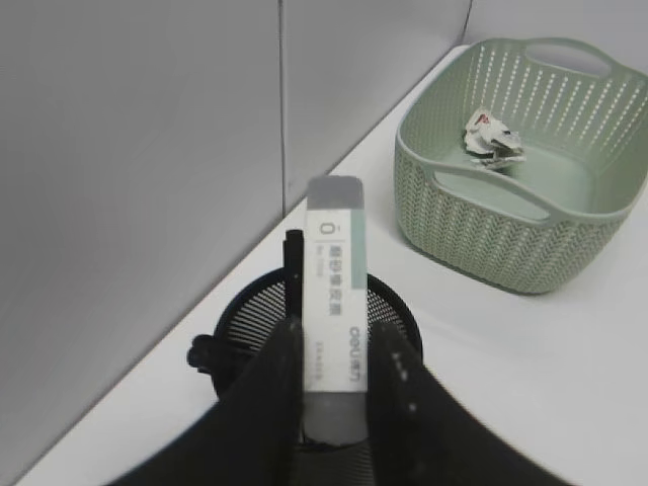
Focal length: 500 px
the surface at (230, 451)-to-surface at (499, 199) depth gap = 340 mm
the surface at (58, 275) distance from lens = 226 mm
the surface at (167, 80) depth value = 235 mm
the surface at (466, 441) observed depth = 71 mm
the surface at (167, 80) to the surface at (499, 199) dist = 281 mm
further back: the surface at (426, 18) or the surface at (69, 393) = The surface at (426, 18)
